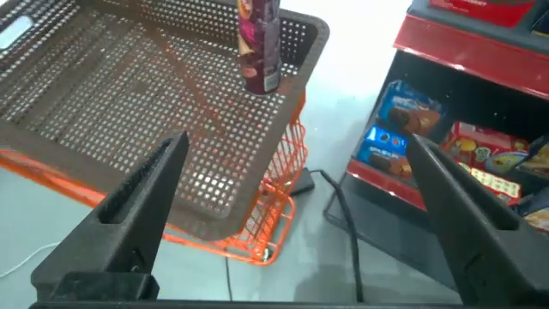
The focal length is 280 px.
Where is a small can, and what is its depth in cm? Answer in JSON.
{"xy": [258, 37], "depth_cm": 35.1}
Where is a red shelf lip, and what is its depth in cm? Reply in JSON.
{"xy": [500, 63], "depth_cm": 33.5}
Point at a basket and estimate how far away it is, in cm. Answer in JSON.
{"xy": [121, 75], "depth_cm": 48.8}
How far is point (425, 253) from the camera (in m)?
0.986
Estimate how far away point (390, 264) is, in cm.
99.1
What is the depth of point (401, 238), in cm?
100.8
